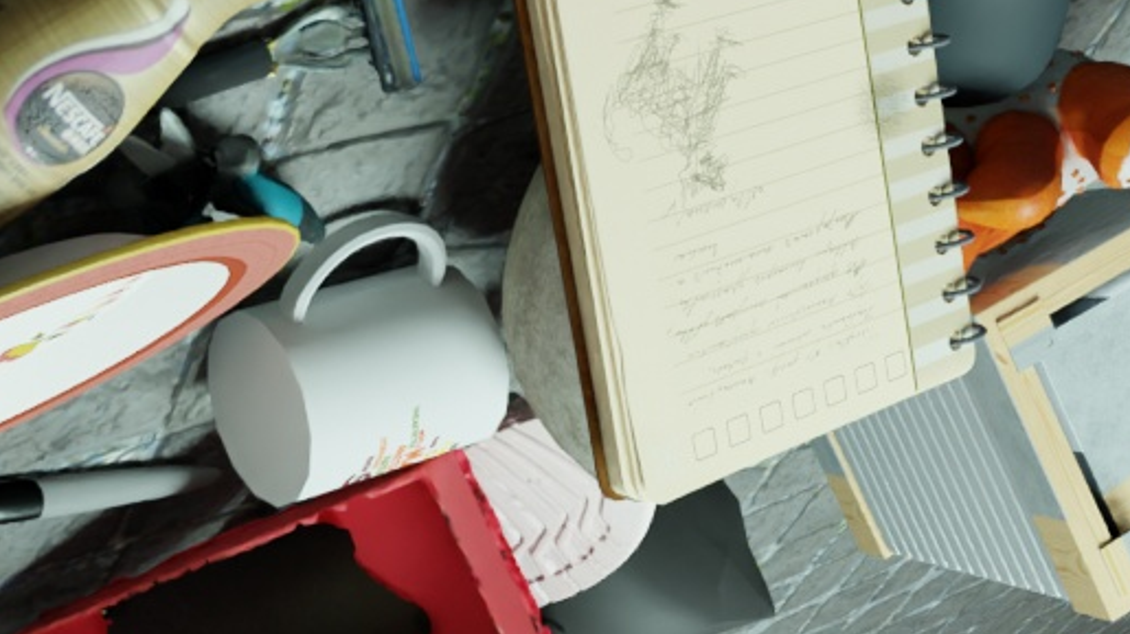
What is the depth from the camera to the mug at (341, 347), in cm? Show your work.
Edges: (211, 410), (493, 315)
Actual span parallel to the image plane ≈ 11.3 cm
Apparent span = √((493 - 211)² + (410 - 315)²) = 298 px
Focal length ≈ 2010 px
Depth = focal length × actual span / apparent span = 2010 × 11.3 / 298 = 76.2 cm
